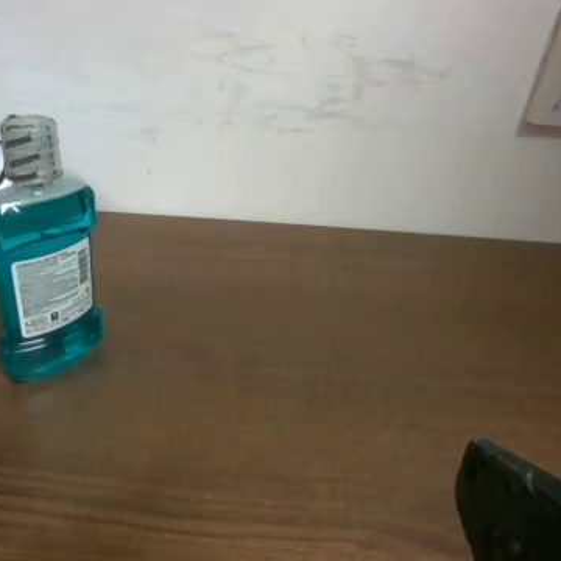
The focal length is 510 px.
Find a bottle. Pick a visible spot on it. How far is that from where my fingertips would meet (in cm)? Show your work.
Where the fingertips would meet: at (209, 464), depth ≈ 9.5 cm
Bottle: at (36, 217), depth ≈ 30.5 cm
Forward = object depth - fingertip depth = 30.5 - 9.5 = 21.0 cm
Right of the fingertips ≈ -10.5 cm
Down from the fingertips ≈ -7.2 cm
Straight-line distance = sqrt(forward^2 + right^2 + down^2) = sqrt(21.0^2 + (-10.5)^2 + (-7.2)^2) = 24.6 cm
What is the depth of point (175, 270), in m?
0.512
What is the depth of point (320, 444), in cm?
32.0
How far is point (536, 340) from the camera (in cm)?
44.0
